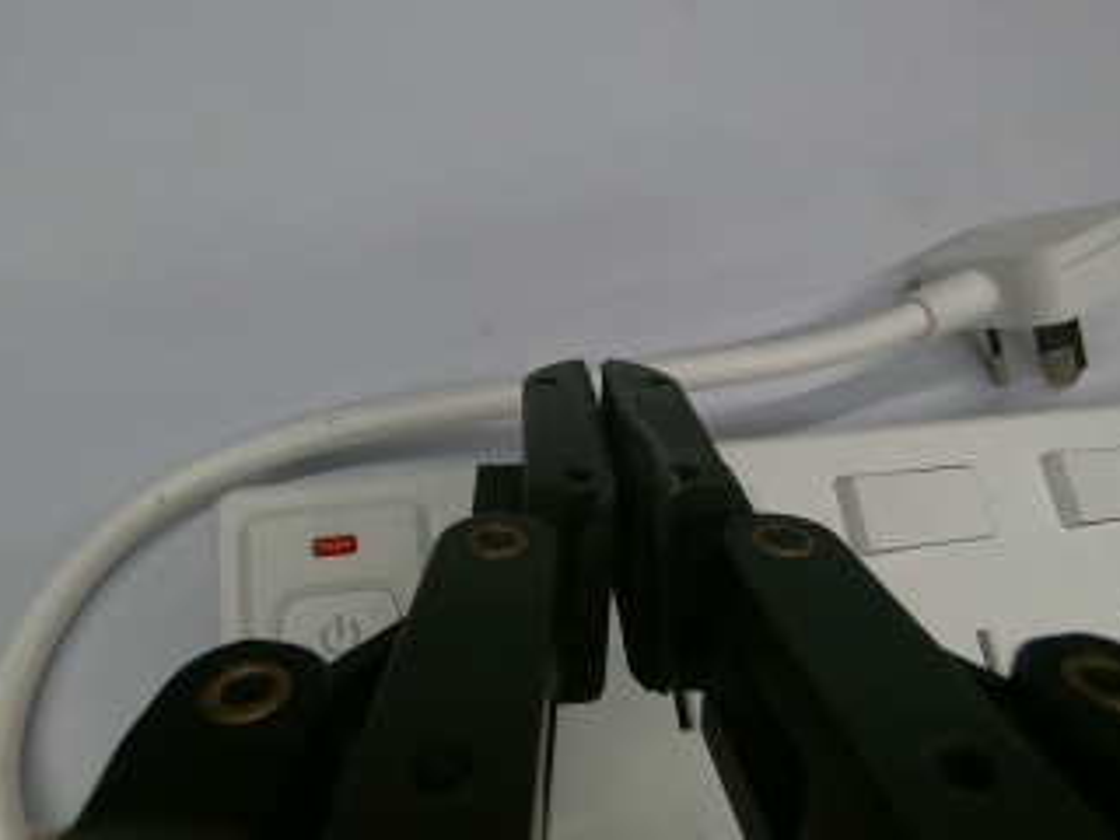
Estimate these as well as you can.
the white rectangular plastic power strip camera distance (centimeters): 14
